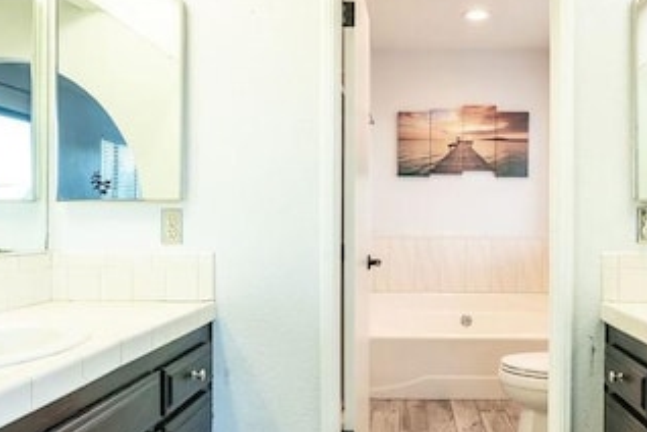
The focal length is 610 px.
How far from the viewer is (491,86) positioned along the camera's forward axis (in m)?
4.49

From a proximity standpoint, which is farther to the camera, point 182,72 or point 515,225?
point 515,225

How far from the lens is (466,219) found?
4.49 m

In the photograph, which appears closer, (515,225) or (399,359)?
(399,359)

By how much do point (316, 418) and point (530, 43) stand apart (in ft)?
10.9

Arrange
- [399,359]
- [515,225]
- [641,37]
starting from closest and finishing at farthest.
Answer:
[641,37]
[399,359]
[515,225]

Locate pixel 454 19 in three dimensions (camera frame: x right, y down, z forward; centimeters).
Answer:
(84, -124, 382)

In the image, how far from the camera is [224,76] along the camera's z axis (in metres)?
2.07

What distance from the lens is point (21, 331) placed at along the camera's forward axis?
5.46 feet

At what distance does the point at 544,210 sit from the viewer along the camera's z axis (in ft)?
14.5

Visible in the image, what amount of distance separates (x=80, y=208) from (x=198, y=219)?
40 centimetres

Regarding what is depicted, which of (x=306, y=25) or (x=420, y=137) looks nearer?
(x=306, y=25)

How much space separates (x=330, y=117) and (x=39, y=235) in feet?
3.30

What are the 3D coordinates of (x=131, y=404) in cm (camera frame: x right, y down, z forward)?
(-44, 44, 150)

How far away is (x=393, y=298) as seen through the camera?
14.7ft

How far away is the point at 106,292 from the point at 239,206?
513 millimetres

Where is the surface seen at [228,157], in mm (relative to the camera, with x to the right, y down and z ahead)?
(-301, -190, 2064)

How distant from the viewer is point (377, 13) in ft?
12.4

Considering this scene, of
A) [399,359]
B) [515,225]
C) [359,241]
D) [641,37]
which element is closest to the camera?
[641,37]

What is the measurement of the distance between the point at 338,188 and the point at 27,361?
1085mm

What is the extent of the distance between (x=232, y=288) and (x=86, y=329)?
0.53m

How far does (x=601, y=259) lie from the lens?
1.90m

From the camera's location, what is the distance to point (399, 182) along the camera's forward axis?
180 inches
